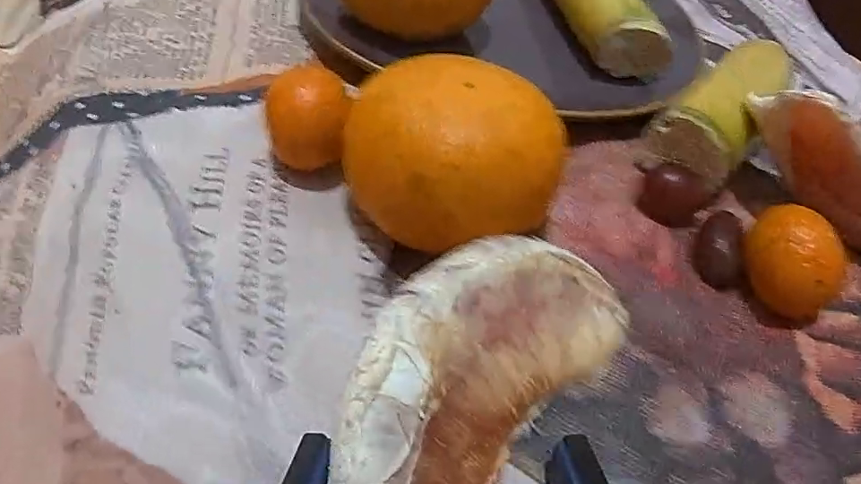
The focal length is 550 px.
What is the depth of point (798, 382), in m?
0.141
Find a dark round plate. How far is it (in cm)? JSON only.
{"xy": [519, 34], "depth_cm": 22.6}
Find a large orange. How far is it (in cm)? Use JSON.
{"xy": [454, 151], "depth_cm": 12.7}
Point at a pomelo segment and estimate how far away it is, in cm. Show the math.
Position in the image: (499, 325)
Opposite edges: (360, 357), (506, 457)
Apparent size = sqrt((506 - 360)**2 + (457 - 357)**2) = 177 px
Real size ~ 3.7 cm
Distance from the camera = focal length * real size / apparent size = 550 * 3.7 / 177 = 11.5 cm
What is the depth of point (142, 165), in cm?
15.1
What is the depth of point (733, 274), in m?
0.158
